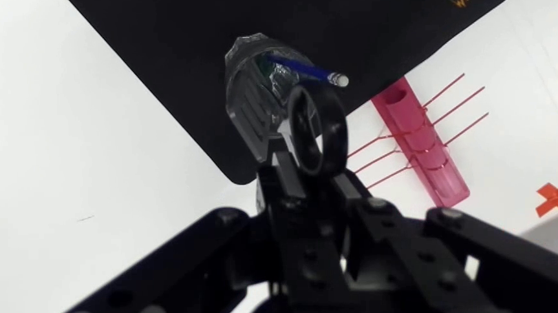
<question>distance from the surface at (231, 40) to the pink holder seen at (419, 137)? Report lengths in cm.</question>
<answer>23.9 centimeters</answer>
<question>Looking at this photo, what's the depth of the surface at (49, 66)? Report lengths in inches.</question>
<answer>18.0 inches</answer>
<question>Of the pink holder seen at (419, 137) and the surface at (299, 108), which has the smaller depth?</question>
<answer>the surface at (299, 108)</answer>
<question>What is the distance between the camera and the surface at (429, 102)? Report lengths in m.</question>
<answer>0.560 meters</answer>
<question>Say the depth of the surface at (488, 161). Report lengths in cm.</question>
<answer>61.1 centimeters</answer>
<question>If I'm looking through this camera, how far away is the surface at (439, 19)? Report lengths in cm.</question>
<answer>51.5 centimeters</answer>
